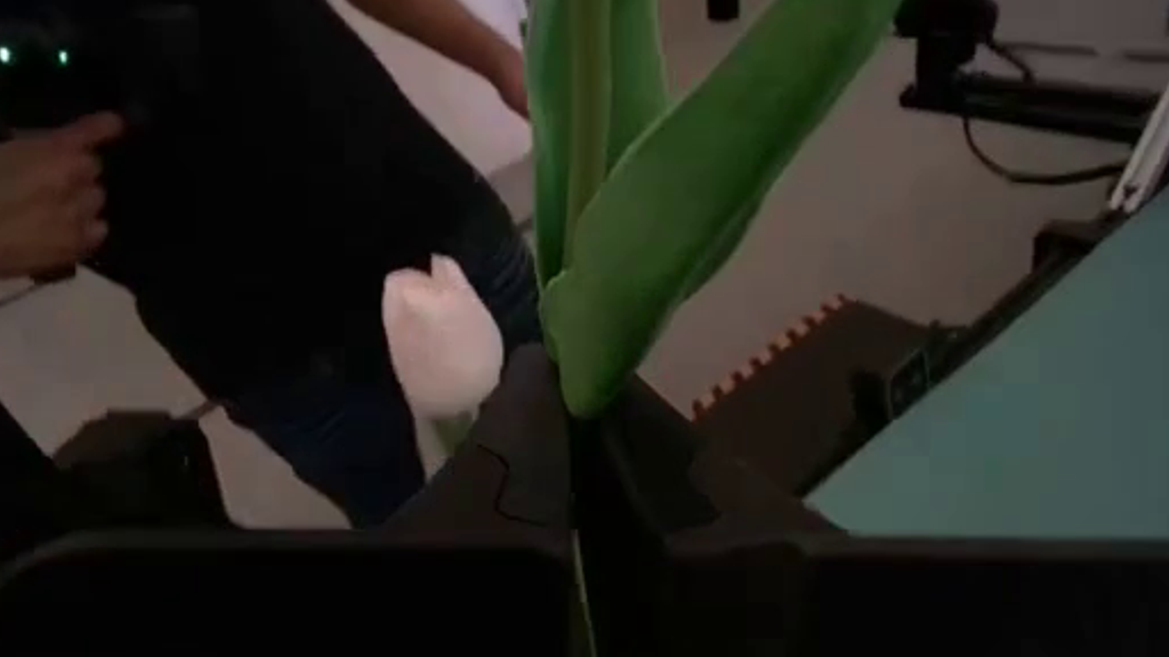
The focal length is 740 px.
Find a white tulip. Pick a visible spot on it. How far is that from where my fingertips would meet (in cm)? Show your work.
Where the fingertips would meet: at (570, 374), depth: about 10.9 cm
White tulip: at (441, 329), depth: about 21.1 cm
Forward = object depth - fingertip depth = 21.1 - 10.9 = 10.2 cm
Right of the fingertips: about -2.7 cm
Down from the fingertips: about 0.5 cm
Distance = sqrt(forward^2 + right^2 + down^2) = sqrt(10.2^2 + (-2.7)^2 + 0.5^2) = 10.6 cm
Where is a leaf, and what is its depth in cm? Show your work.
Position in the image: (676, 204)
Edges: (693, 94), (784, 168)
Apparent span = sqrt((784 - 693)^2 + (168 - 94)^2) = 117 px
Real span: about 1.2 cm
Depth = focal length * real span / apparent span = 740 * 1.2 / 117 = 7.6 cm
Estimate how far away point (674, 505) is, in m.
0.062
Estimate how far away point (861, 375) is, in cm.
50.9
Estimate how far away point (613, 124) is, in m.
0.092
